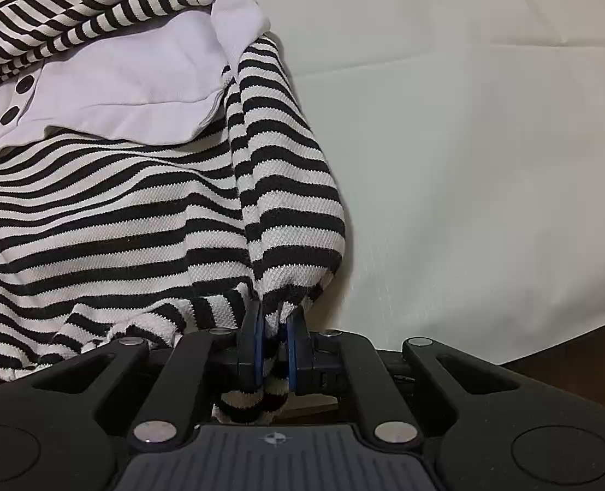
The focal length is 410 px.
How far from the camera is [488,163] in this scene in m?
0.212

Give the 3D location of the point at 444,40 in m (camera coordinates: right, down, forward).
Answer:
(0.102, -0.143, 0.252)

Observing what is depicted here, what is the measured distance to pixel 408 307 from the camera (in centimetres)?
19.1

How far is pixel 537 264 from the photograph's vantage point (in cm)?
19.0

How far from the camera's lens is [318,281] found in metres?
0.156

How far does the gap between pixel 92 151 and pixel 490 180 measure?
9.37 inches

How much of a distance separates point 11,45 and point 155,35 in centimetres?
14.6

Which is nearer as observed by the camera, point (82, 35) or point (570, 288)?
point (570, 288)

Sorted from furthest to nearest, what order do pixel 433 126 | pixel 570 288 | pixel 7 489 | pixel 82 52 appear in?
pixel 82 52, pixel 433 126, pixel 570 288, pixel 7 489

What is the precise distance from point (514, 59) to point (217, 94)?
20.6cm

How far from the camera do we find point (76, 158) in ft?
0.749

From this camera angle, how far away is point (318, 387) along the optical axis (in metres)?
0.094

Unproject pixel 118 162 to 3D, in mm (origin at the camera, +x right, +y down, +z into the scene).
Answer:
(-108, -48, 220)

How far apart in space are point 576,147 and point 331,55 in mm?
173

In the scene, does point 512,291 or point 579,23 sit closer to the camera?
point 512,291

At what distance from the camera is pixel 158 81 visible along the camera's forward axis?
0.820ft

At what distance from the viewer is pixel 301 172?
0.174 meters

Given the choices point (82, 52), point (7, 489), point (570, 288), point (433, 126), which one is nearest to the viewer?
point (7, 489)

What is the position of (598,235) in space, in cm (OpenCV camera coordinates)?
(17.0, -0.3, 19.1)

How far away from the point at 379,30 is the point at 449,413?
0.269 m

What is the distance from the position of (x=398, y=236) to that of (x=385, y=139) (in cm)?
5.9

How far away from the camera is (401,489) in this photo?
4.8 centimetres

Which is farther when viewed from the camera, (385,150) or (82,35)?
(82,35)
